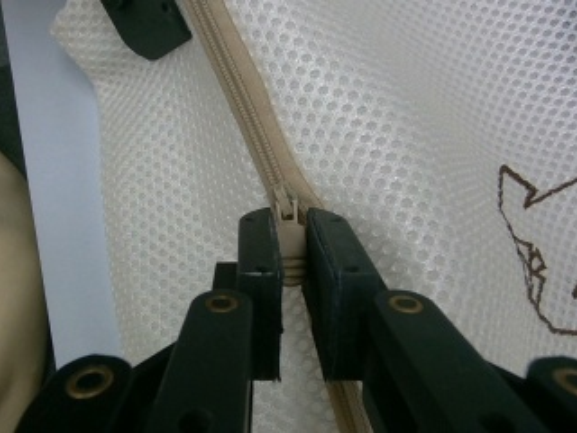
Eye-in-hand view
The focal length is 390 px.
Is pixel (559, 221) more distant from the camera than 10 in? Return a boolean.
false
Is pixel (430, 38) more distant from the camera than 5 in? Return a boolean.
true
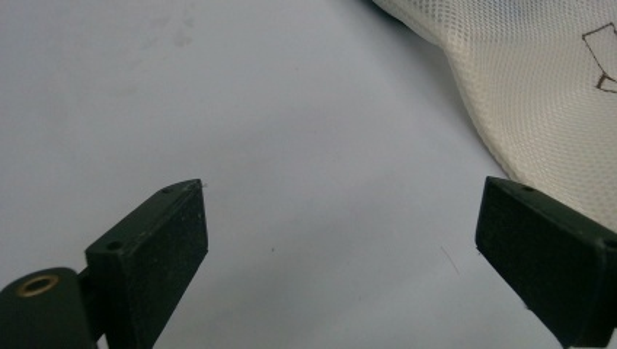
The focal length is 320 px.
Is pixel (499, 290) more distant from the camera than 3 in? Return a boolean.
true
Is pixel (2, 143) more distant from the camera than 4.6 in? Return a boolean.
true
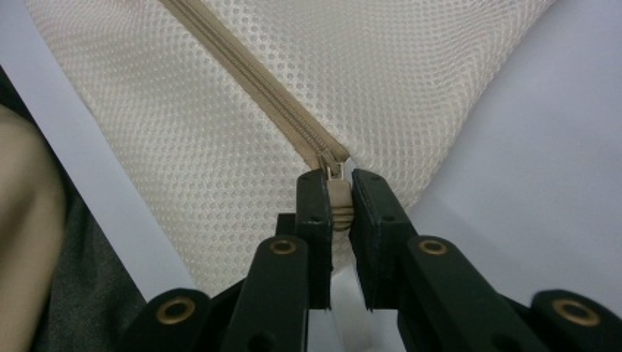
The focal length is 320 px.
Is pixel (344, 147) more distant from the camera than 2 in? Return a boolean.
true
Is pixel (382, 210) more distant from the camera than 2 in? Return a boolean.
true
